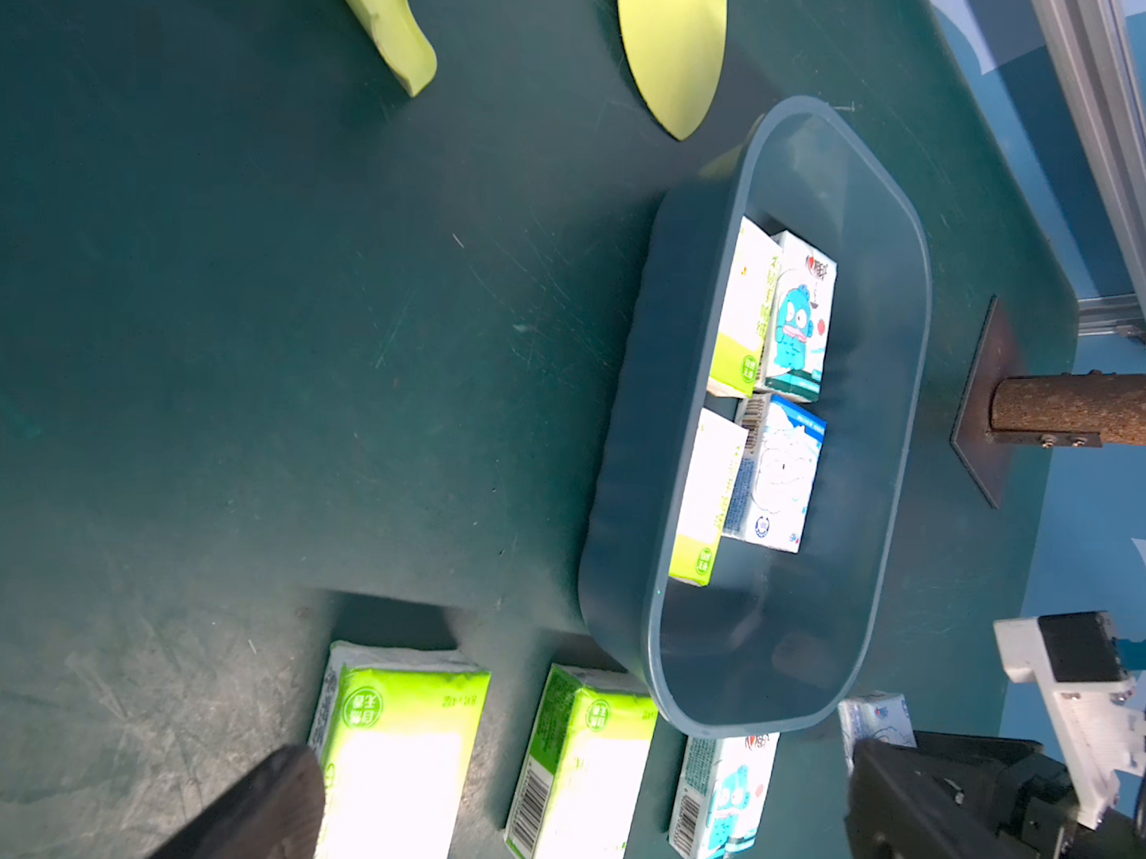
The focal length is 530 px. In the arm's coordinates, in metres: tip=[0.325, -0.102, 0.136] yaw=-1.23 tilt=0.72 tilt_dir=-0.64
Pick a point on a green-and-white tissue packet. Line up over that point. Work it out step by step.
Green-and-white tissue packet: pixel (575, 765)
Going straight down, the gripper lands at: (389, 563)
Error right in the picture ≈ 0.064 m
Error up in the picture ≈ -0.085 m
Picture right, in the arm's axes = (cos(yaw), sin(yaw)) = (cos(-1.23), sin(-1.23)) = (0.334, -0.942)
Picture up, in the arm's axes = (-sin(yaw), cos(yaw)) = (0.942, 0.334)
Move = error right × picture right + error up × picture up = 0.064 × (0.334, -0.942) + (-0.085) × (0.942, 0.334) = (-0.059, -0.089) m
Goal = tip + move = (0.325, -0.102) + (-0.059, -0.089) = (0.266, -0.191) m
Distance to move = √((-0.059)² + (-0.089)²) = 0.107 m
Already lined up (within 0.02 m)? 0.107 ≥ 0.02, so no
